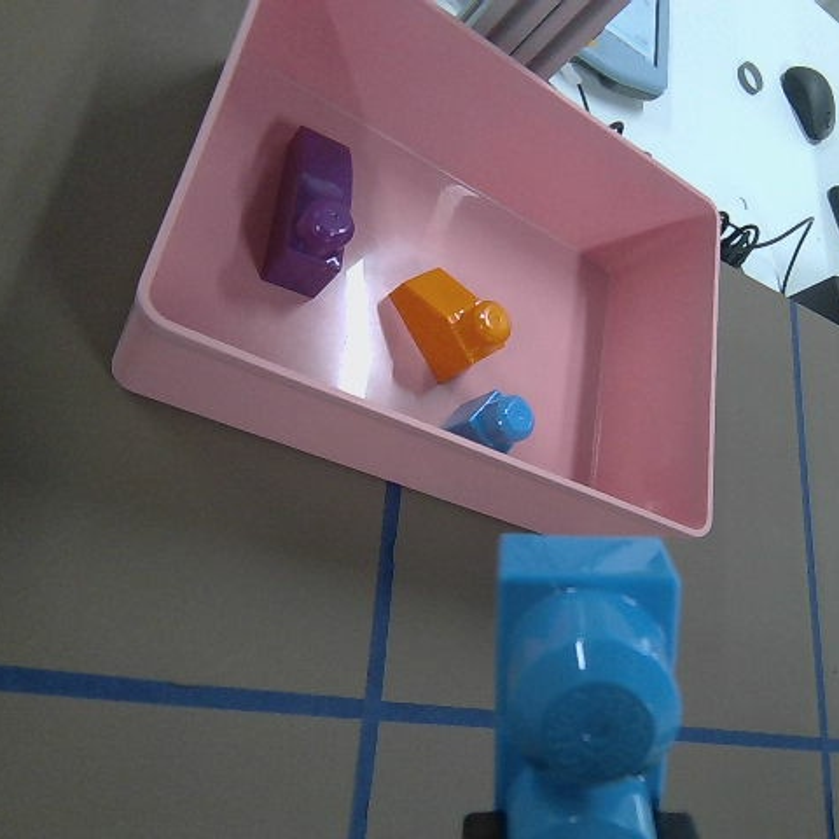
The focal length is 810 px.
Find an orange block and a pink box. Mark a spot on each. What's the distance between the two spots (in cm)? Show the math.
Orange block: at (457, 327), depth ≈ 47.2 cm
Pink box: at (488, 182), depth ≈ 55.9 cm
Offset across the image ≈ 11.1 cm
Depth offset = 55.9 - 47.2 = 8.7 cm
Distance = √(offset across the image² + depth offset²) = √(11.1² + 8.7²) = 14.1 cm
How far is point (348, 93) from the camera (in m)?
0.500
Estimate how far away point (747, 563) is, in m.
0.639
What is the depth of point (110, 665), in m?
0.357
